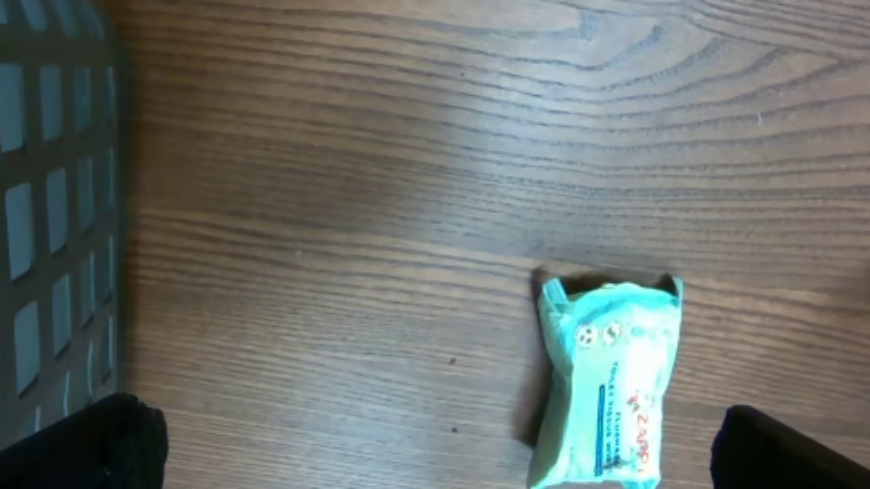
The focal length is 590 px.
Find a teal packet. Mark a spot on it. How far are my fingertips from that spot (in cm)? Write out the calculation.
Where the fingertips would meet: pixel (427, 430), depth ~ 9.5 cm
Teal packet: pixel (609, 326), depth ~ 28.6 cm
Ahead = object depth - fingertip depth = 28.6 - 9.5 = 19.1 cm
Right of the fingertips ~ 8.6 cm
Down from the fingertips ~ 1.7 cm
Straight-line distance = sqrt(ahead**2 + right**2 + down**2) = sqrt(19.1**2 + 8.6**2 + 1.7**2) = 21.0 cm
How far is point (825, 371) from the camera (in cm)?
32.7
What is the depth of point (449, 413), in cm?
32.3
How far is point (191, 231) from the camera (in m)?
0.290
